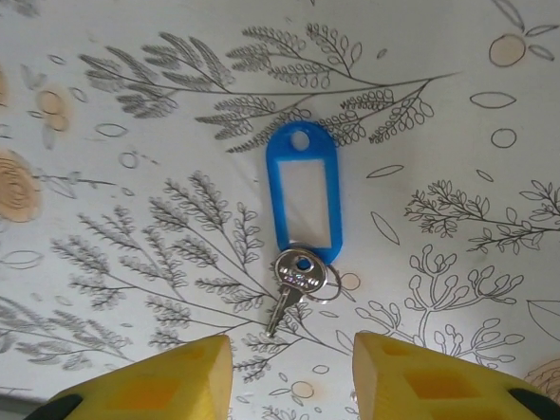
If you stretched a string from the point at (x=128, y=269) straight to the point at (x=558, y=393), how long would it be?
16.2 centimetres

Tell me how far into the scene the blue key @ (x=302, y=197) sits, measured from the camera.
11.9 centimetres

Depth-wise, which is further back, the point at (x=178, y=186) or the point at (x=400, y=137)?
the point at (x=178, y=186)

